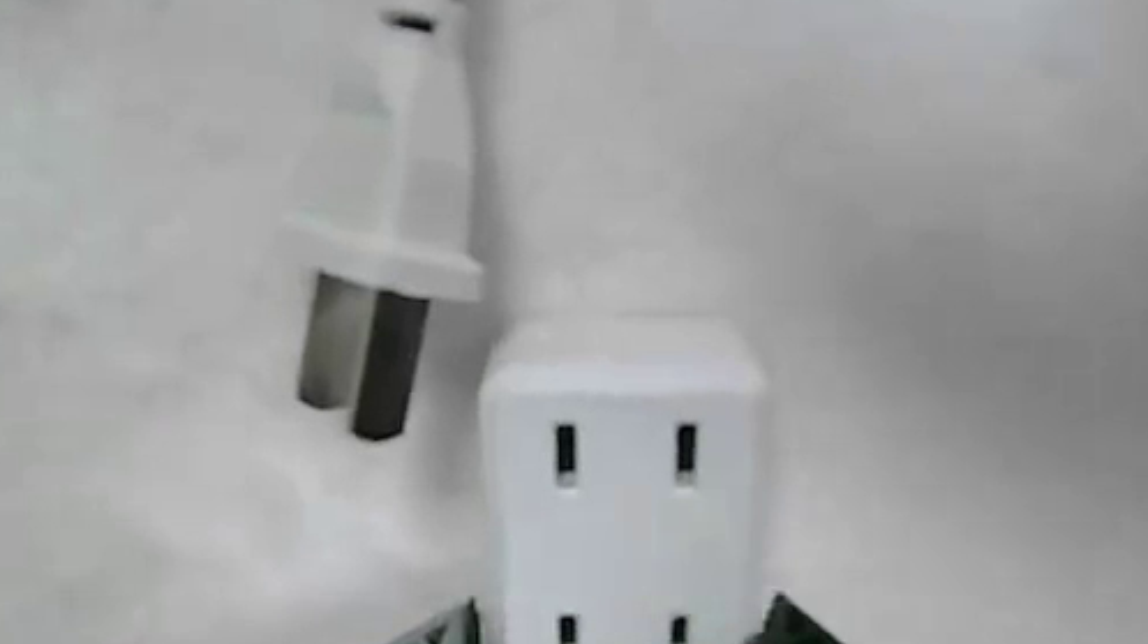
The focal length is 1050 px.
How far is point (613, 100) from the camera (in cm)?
10.1
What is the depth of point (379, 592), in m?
0.125
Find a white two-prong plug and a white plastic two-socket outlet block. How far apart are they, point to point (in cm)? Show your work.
White two-prong plug: pixel (391, 241), depth ≈ 10.6 cm
White plastic two-socket outlet block: pixel (624, 495), depth ≈ 10.4 cm
Difference in the image plane ≈ 3.5 cm
Depth difference = 10.6 - 10.4 = 0.2 cm
Total distance = sqrt(difference in the image plane^2 + depth difference^2) = sqrt(3.5^2 + 0.2^2) = 3.5 cm
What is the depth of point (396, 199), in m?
0.105
